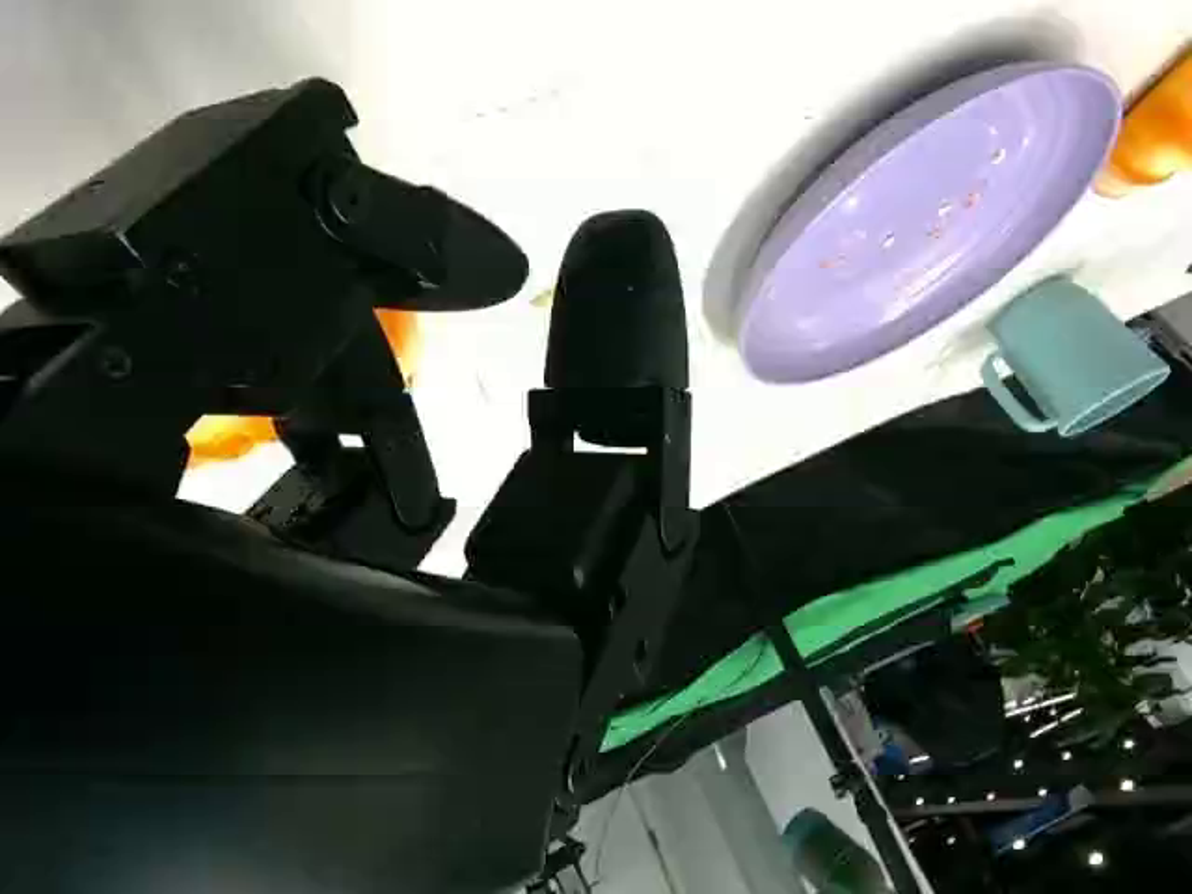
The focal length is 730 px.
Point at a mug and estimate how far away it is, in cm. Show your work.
Location: (1073, 354)
Edges: (1010, 304), (1111, 416)
Apparent span = sqrt((1111 - 1010)^2 + (416 - 304)^2) = 151 px
Actual span ≈ 11.2 cm
Depth = focal length * actual span / apparent span = 730 * 11.2 / 151 = 54.1 cm
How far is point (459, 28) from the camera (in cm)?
19.3
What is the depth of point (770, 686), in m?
1.16
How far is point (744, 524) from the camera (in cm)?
91.0
